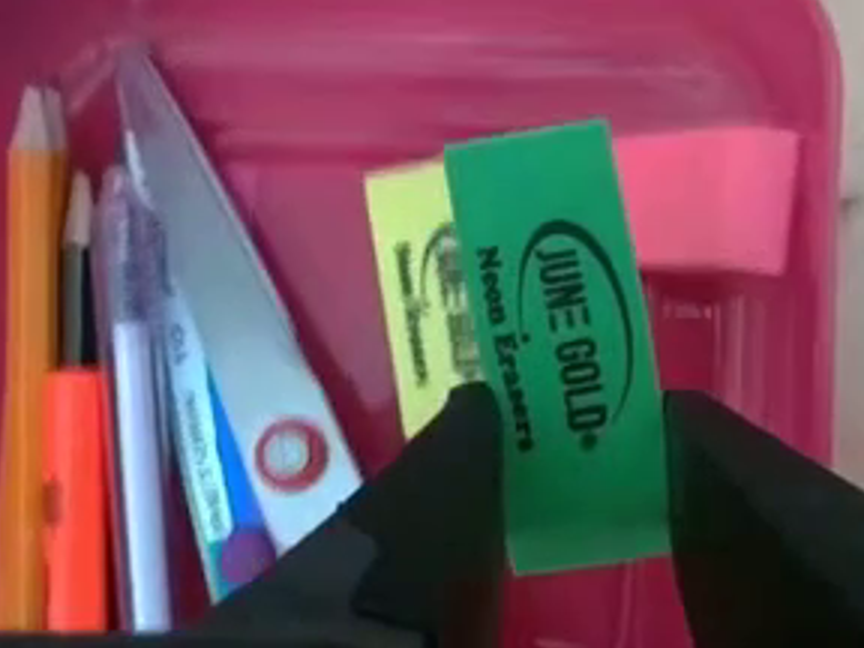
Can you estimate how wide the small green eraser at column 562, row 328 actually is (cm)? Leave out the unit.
1.8

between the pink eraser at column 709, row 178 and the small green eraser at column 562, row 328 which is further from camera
pink eraser

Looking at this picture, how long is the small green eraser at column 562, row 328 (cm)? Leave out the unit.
4.6

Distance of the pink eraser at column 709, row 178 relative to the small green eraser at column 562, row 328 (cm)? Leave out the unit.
4.0

